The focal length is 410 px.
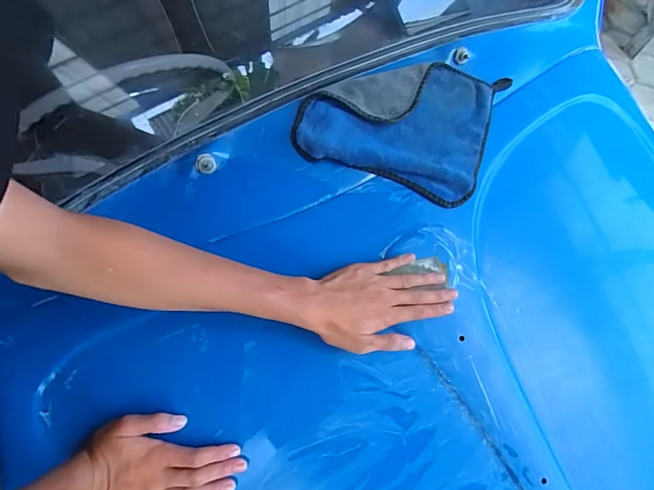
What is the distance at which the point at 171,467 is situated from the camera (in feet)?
1.45

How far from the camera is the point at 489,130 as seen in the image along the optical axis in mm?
568

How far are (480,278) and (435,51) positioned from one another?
333mm

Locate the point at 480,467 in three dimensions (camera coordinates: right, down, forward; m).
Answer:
(0.177, 0.256, 0.460)

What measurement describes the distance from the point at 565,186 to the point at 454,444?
0.40m

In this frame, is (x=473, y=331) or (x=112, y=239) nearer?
(x=112, y=239)

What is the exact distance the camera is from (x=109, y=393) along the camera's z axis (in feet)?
1.56

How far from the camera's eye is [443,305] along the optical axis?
0.48m

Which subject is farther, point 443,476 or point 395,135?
point 395,135

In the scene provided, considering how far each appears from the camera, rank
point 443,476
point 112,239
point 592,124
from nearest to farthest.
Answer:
point 112,239 < point 443,476 < point 592,124

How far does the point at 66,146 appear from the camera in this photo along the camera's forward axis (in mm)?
645

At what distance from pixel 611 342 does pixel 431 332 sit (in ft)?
0.84

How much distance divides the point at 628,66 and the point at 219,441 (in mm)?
2192

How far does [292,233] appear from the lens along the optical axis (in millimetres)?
510

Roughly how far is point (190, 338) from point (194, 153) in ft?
0.75

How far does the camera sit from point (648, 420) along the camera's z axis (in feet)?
1.63

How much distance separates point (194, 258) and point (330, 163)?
0.722 ft

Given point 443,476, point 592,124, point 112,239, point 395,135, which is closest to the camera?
point 112,239

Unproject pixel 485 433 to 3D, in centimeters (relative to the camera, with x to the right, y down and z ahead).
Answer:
(18.5, 21.9, 46.4)

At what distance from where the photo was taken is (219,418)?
469 millimetres

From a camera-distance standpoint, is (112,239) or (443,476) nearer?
(112,239)

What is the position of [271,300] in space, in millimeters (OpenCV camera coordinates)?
(-56, 56, 416)

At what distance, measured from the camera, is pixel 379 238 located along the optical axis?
50.9 centimetres
